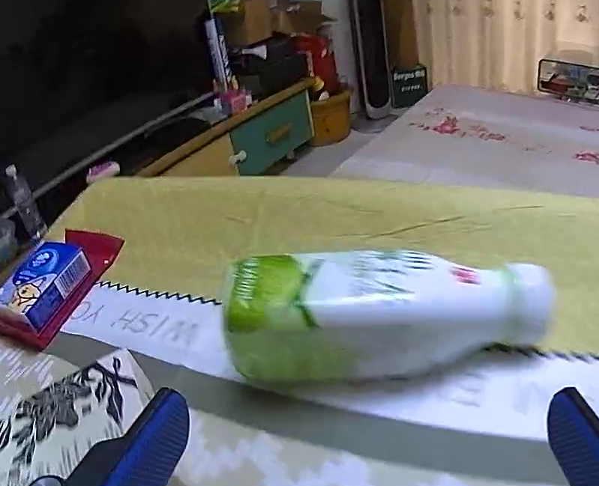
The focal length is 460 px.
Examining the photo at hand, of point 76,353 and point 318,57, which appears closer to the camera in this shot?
point 76,353

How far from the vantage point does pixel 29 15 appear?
1.266 meters

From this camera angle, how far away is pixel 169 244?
13.86 inches

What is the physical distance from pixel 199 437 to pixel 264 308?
0.077 m

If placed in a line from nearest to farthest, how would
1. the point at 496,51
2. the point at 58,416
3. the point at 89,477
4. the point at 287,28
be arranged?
the point at 89,477, the point at 58,416, the point at 287,28, the point at 496,51

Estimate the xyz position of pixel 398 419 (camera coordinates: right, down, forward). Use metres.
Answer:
(0.044, 0.081, 0.198)

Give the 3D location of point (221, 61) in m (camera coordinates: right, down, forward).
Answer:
(-0.358, -0.790, 1.896)

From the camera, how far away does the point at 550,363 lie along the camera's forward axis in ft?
0.654

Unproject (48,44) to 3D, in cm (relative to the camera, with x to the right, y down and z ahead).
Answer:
(-92.2, -71.0, 136.7)

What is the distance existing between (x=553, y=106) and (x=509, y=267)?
2.189 m

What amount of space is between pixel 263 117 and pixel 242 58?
303mm

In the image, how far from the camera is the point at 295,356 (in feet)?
0.668

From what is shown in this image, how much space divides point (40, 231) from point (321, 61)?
1.588 meters

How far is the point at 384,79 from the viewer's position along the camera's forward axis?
2331 mm

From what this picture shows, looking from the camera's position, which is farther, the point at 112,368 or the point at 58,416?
the point at 112,368

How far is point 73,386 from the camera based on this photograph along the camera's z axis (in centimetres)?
20.9

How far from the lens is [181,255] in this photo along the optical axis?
1.113 ft

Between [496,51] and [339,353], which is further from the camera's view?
[496,51]

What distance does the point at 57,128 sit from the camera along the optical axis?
1486 millimetres

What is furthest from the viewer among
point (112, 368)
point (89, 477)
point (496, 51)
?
point (496, 51)

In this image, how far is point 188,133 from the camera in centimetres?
171.2

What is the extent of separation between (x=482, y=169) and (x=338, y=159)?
80.6cm

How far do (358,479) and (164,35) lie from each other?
1.949 m
